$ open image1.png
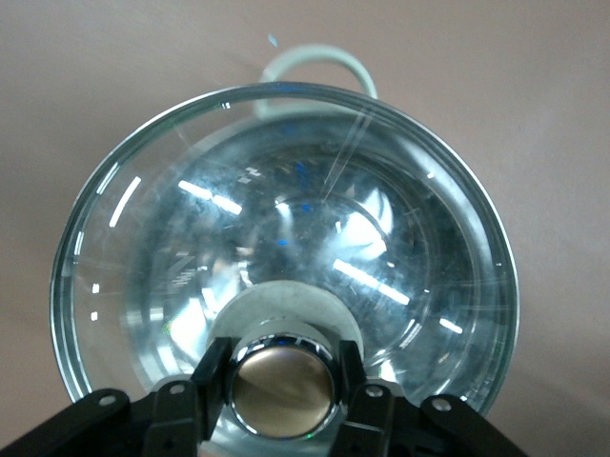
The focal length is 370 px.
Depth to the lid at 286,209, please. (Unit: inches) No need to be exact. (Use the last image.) About 9 inches from the camera.
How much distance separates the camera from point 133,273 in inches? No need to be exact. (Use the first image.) Roughly 8 inches.
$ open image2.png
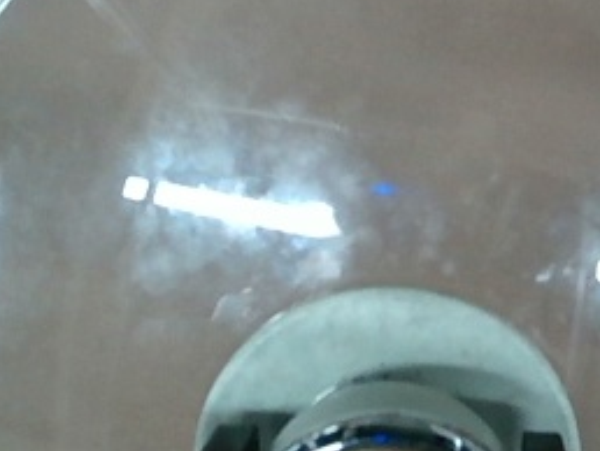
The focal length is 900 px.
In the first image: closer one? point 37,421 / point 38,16 Point 38,16, it seems.
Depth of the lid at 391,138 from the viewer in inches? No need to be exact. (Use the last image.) Its depth is about 11 inches.
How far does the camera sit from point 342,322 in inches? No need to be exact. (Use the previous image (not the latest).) Maybe 6 inches.
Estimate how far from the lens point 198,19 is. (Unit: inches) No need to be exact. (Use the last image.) Maybe 10 inches.
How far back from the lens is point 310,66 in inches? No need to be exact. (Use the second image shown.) 11 inches or so.
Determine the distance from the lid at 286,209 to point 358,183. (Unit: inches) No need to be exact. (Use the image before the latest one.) Somewhere around 2 inches.
